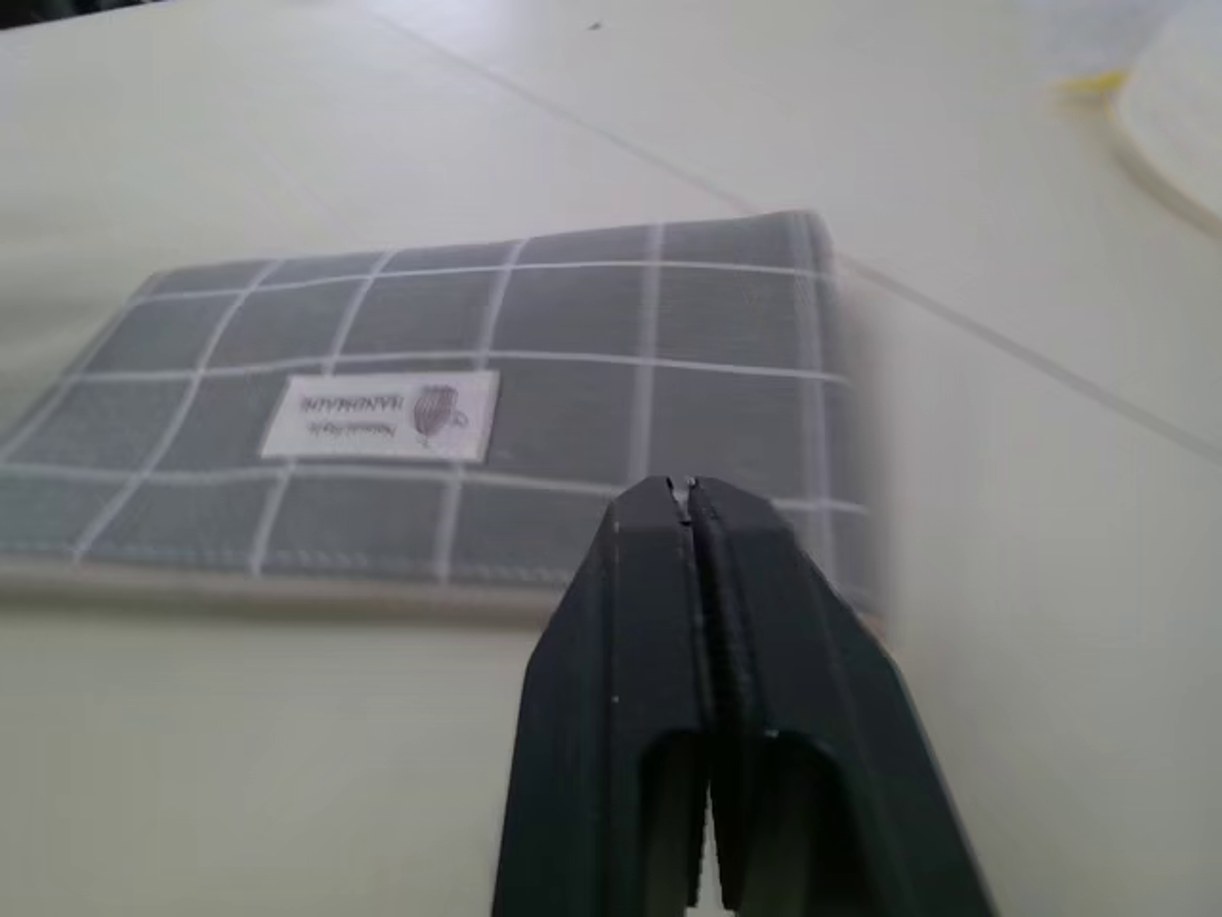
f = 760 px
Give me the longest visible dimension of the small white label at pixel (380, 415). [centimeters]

Approx. 5.4 cm

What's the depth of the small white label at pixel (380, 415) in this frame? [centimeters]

Approx. 17.6 cm

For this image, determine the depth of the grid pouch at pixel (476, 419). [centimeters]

Approx. 17.4 cm

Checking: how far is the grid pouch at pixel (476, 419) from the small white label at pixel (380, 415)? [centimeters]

Approx. 2.3 cm

